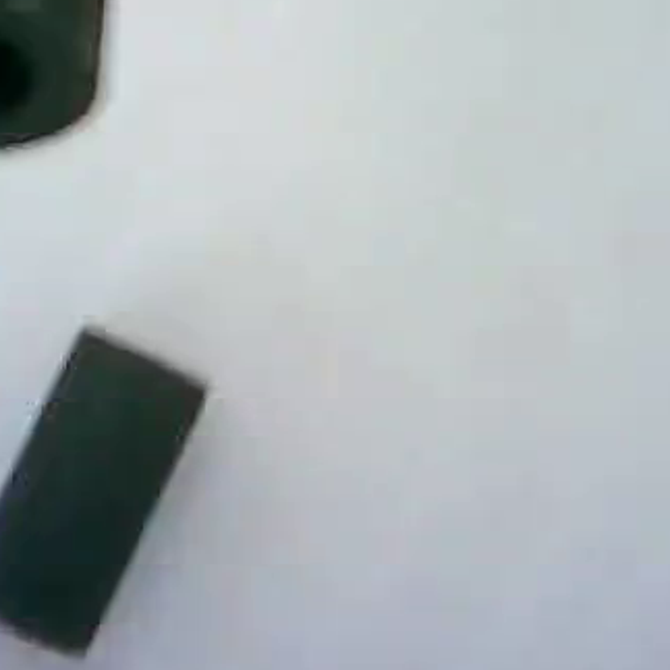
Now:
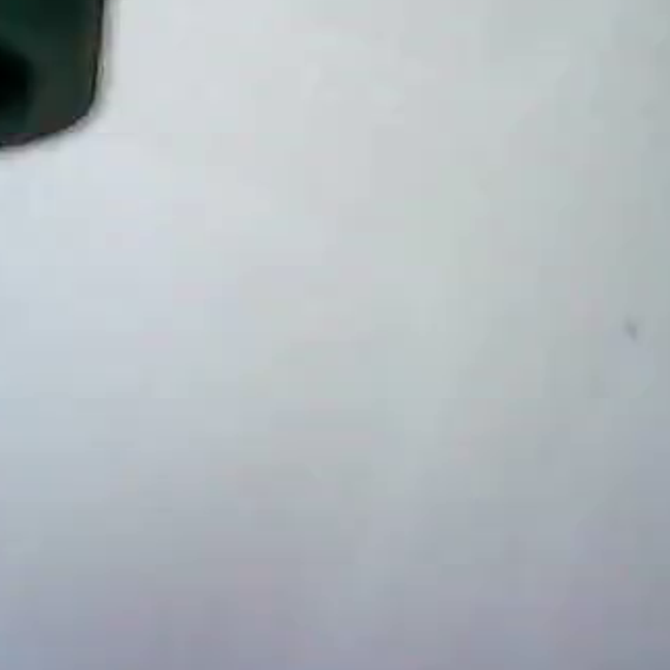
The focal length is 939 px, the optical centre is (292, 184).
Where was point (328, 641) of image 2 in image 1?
out of view
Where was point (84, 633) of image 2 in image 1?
out of view
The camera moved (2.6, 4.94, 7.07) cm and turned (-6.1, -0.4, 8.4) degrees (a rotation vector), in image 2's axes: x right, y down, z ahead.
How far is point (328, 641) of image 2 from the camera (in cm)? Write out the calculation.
In image 1: out of view, so can't triangulate
Depth by eye ≈ 24.4 cm
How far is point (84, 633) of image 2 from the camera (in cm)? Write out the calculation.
In image 1: out of view, so can't triangulate
Depth by eye ≈ 23.9 cm
